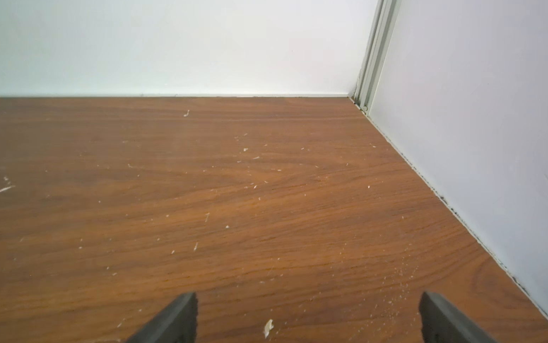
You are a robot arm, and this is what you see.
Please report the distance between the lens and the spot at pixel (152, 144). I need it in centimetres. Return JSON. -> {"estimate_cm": 32.8}
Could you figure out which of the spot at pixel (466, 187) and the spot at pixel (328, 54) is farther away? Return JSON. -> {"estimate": "spot at pixel (328, 54)"}
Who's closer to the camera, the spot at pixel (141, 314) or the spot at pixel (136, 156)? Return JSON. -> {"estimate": "spot at pixel (141, 314)"}
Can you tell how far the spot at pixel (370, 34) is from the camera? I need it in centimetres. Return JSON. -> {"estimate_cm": 42.8}
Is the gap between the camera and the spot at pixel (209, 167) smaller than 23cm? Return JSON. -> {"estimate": false}
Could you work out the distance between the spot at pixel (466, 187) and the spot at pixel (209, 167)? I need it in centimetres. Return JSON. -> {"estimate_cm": 31.6}
